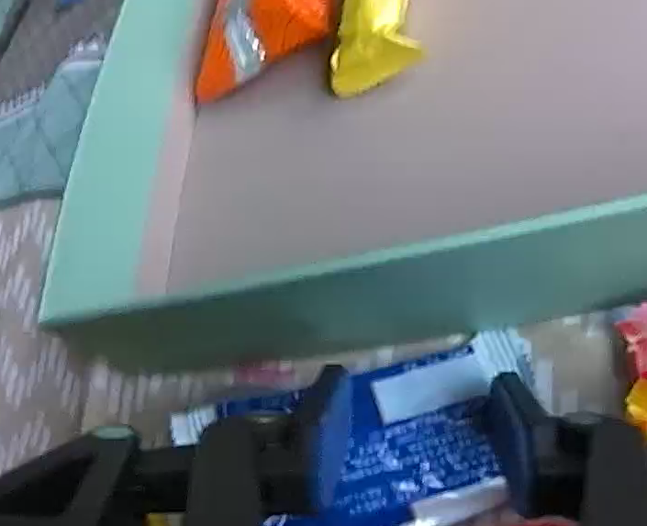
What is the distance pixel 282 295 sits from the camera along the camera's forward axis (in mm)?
183

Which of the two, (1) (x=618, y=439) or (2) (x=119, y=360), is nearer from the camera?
(1) (x=618, y=439)

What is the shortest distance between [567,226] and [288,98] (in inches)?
6.21

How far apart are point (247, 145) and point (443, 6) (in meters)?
0.096

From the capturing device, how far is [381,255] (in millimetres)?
164

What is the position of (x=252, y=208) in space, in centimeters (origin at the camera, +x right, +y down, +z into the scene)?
(-2.7, -2.1, 26.2)

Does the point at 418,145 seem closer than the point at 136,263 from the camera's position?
Yes

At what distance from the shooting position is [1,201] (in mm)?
376

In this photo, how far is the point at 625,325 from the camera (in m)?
0.166

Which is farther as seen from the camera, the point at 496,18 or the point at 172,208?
the point at 172,208

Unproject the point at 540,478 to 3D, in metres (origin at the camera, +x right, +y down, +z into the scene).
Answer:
(0.030, 0.031, 0.089)

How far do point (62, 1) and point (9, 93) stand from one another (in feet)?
0.260

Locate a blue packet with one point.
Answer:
[411, 445]

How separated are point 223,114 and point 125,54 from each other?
0.052 metres

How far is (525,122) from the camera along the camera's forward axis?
207mm

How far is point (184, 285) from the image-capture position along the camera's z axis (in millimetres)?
270

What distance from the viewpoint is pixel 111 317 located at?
0.214m

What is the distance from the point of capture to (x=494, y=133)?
0.212 meters
